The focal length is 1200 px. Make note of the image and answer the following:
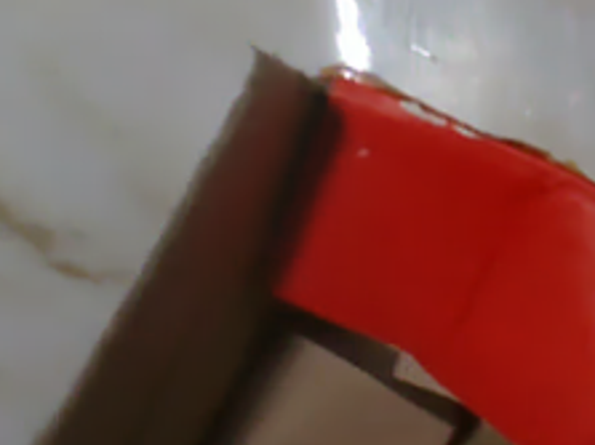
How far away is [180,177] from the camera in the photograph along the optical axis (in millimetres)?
415

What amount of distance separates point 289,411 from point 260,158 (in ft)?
0.386

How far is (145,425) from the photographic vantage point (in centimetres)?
27.6

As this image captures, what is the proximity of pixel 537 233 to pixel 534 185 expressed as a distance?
11mm

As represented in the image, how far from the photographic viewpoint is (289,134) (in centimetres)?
25.8

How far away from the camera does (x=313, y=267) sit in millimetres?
279

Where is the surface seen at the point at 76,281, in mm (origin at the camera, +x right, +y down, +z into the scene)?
(-75, 20, 423)

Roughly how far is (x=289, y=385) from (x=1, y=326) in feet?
0.426

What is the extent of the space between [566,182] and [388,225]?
42 millimetres

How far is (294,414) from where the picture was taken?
1.131 feet

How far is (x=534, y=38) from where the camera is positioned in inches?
15.49

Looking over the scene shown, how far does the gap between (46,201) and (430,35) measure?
143mm

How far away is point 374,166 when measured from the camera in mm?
267

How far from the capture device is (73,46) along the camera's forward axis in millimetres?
419

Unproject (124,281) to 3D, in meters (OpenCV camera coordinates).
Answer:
(-0.059, 0.020, 0.421)

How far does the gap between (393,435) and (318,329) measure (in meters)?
0.037

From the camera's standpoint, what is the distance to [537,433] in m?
0.260

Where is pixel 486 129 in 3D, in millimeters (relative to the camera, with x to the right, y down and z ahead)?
(63, -31, 398)
